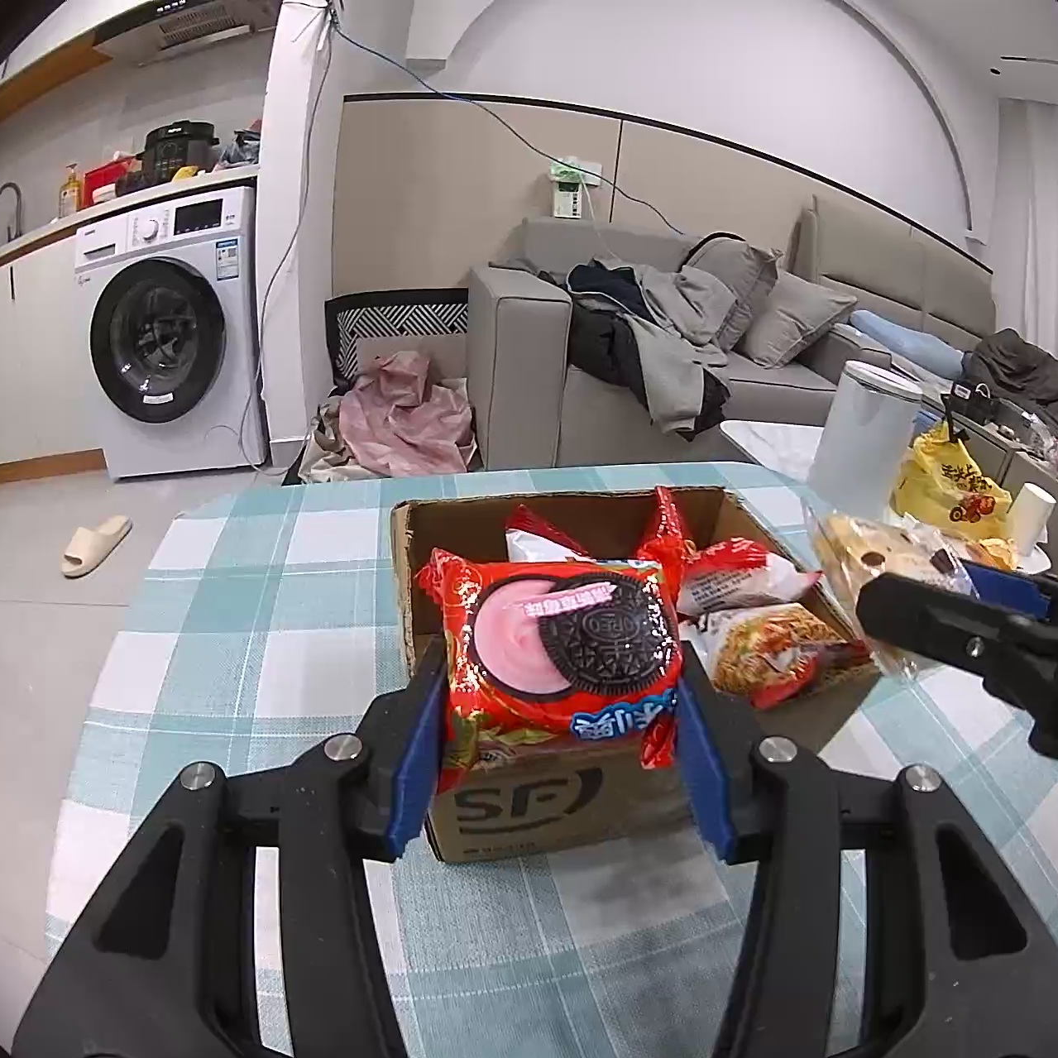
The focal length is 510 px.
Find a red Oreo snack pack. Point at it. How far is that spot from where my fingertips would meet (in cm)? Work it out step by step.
Where the fingertips would meet: pixel (562, 652), depth: about 13.1 cm
Red Oreo snack pack: pixel (572, 648), depth: about 10.6 cm
Ahead = object depth - fingertip depth = 10.6 - 13.1 = -2.5 cm
Right of the fingertips: about 0.2 cm
Down from the fingertips: about -0.7 cm
Distance = sqrt(ahead^2 + right^2 + down^2) = sqrt((-2.5)^2 + 0.2^2 + (-0.7)^2) = 2.6 cm
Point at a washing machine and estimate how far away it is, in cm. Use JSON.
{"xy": [163, 274], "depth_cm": 111.4}
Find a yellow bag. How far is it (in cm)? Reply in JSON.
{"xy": [945, 490], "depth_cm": 81.6}
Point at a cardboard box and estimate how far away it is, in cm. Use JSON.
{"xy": [567, 793], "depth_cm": 19.8}
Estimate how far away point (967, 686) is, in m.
0.36
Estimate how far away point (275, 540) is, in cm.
46.1
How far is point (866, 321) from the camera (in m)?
2.14
